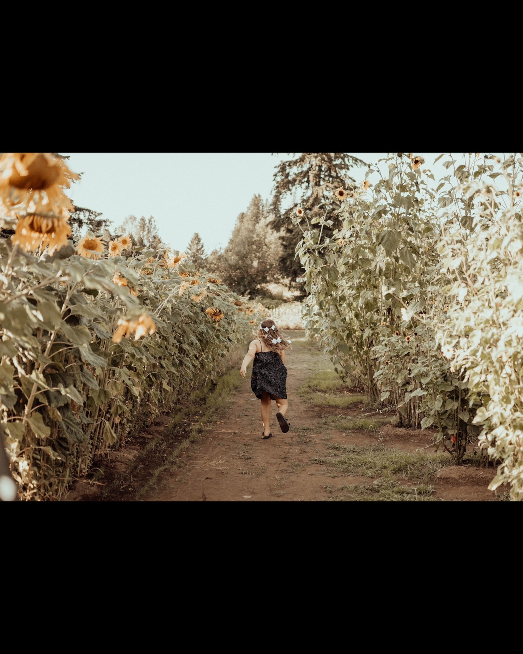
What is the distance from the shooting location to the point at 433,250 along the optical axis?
13.4 ft

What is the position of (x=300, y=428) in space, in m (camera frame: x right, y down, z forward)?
(0.34, 0.88, 4.79)

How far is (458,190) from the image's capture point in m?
2.45

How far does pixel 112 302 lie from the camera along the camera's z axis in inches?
115

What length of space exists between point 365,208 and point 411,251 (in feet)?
2.21

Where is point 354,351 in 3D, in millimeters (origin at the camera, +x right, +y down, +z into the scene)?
(923, 245, 5457)

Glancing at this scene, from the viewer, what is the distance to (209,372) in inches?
260

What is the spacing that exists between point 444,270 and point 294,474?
1689mm

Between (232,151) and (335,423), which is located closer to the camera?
(232,151)

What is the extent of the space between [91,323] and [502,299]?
1700 millimetres

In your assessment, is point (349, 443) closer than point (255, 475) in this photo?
No

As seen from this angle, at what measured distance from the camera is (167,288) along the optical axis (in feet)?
13.8

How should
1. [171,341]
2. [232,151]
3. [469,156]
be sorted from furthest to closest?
[171,341] > [469,156] > [232,151]

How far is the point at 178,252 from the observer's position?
15.4ft

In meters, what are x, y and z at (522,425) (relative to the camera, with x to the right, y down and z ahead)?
(1.00, 0.38, 2.12)

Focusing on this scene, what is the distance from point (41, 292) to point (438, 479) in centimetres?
247

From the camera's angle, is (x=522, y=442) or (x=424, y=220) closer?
(x=522, y=442)

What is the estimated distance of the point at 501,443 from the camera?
2264mm

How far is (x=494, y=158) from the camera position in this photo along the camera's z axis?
2488 millimetres

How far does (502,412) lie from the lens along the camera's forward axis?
85.3 inches

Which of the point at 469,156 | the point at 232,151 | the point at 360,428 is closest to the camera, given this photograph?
the point at 232,151

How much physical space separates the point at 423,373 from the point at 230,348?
5.28m

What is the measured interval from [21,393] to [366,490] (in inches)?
76.9
